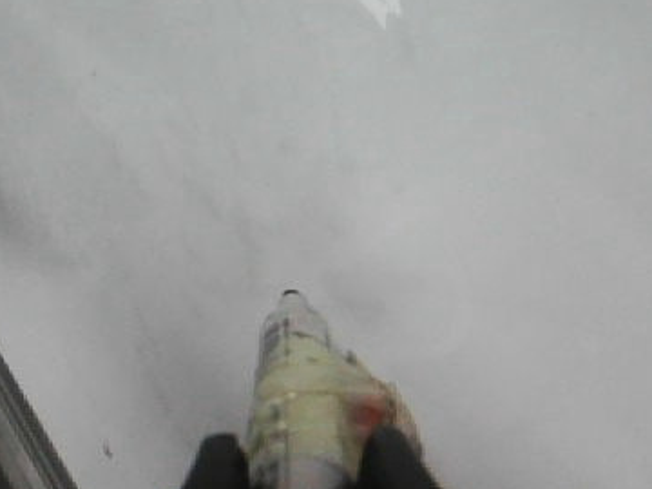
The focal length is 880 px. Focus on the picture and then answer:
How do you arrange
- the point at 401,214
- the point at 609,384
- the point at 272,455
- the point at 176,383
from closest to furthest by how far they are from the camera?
the point at 272,455, the point at 609,384, the point at 401,214, the point at 176,383

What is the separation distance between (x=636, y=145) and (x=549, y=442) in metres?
0.066

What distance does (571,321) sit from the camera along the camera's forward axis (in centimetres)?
19.1

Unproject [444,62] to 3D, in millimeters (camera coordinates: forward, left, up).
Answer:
(205, -27, 42)

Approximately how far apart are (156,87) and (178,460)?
10.2cm

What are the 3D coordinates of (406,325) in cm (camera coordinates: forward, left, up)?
(20.8, -1.9, -1.9)

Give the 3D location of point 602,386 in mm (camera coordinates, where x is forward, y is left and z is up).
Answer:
(189, -58, -30)

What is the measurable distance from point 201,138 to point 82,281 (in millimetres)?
58

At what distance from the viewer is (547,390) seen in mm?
194

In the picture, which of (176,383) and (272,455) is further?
(176,383)

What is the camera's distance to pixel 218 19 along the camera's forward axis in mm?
235

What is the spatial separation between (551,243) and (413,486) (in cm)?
10.8

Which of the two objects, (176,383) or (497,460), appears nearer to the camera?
(497,460)

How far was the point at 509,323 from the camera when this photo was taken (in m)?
0.197

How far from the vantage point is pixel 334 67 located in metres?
0.218

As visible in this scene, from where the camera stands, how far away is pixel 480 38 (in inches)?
7.93

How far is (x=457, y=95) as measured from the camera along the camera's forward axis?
204 mm

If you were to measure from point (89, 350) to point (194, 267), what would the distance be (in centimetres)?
4.5

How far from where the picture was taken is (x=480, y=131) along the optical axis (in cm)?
20.1

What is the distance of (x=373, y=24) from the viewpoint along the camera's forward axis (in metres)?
0.214

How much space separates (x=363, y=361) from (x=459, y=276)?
32 mm

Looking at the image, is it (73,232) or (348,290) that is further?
(73,232)

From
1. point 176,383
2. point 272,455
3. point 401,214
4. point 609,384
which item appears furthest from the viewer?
point 176,383
